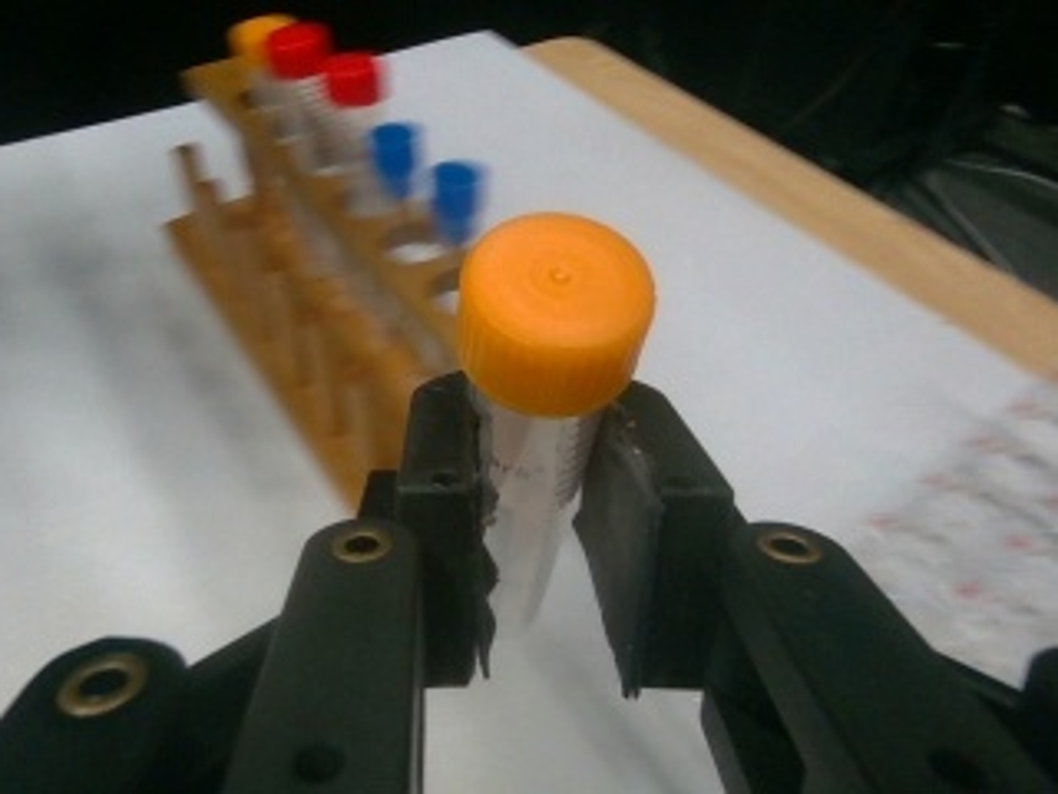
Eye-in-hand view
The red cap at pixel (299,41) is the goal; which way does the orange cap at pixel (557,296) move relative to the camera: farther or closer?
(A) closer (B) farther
B
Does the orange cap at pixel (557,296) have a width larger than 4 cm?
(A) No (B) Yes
A
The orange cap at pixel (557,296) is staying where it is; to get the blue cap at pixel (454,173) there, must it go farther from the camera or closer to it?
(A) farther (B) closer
B
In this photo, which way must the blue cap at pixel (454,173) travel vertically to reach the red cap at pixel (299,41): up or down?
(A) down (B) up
B
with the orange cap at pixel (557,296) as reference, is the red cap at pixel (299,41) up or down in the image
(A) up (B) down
A
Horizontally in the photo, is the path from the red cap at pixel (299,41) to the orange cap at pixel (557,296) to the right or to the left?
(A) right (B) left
A
